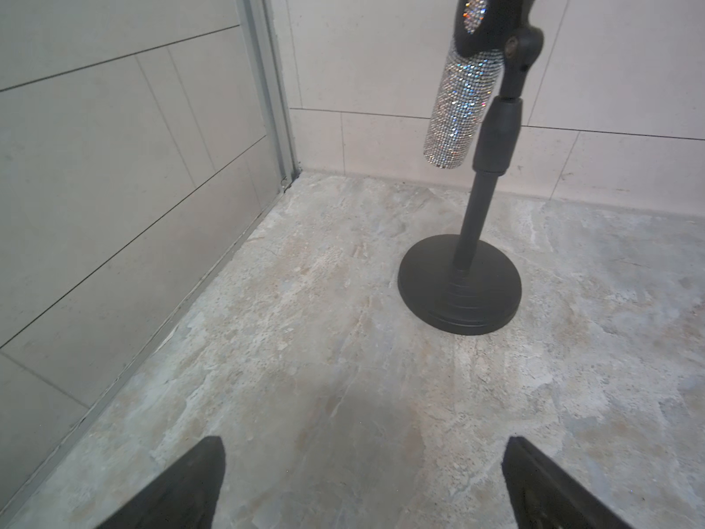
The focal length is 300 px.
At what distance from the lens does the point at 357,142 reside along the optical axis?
0.428m

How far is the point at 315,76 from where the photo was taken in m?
0.399

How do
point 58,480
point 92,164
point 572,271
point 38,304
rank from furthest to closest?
point 572,271
point 92,164
point 38,304
point 58,480

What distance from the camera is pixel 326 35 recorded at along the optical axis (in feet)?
1.210

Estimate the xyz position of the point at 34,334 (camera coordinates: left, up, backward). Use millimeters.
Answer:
(227, -47, -217)

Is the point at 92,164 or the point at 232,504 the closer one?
the point at 232,504

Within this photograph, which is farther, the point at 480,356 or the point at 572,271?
the point at 572,271

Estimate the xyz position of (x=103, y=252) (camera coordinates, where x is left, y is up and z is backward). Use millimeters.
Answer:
(208, 9, -257)

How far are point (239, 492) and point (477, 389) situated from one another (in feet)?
0.546

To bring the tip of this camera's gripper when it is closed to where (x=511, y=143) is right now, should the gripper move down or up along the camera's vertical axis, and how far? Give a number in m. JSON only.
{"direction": "up", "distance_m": 0.125}

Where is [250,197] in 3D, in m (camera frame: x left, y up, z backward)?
(0.138, 0.083, -0.411)

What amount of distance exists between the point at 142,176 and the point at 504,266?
0.343m

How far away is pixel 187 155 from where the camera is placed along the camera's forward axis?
0.324m

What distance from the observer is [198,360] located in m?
0.237

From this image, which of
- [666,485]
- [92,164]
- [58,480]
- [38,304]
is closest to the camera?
[666,485]

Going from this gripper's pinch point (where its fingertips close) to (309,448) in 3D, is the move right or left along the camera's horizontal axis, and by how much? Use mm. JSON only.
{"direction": "left", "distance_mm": 30}

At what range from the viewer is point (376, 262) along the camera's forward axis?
0.302 m

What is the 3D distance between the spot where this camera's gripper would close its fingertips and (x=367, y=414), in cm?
11.5

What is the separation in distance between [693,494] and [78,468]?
37.1 cm

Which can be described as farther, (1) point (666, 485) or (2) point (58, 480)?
(2) point (58, 480)

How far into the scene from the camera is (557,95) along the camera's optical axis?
1.064 ft

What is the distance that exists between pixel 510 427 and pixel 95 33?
0.395m

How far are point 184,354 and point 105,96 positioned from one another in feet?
0.660

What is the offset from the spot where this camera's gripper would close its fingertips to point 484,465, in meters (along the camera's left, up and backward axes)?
(-0.078, -0.060, -0.081)

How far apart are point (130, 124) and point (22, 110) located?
7.0 cm

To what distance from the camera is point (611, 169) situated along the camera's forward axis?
1.126 feet

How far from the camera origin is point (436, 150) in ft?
0.793
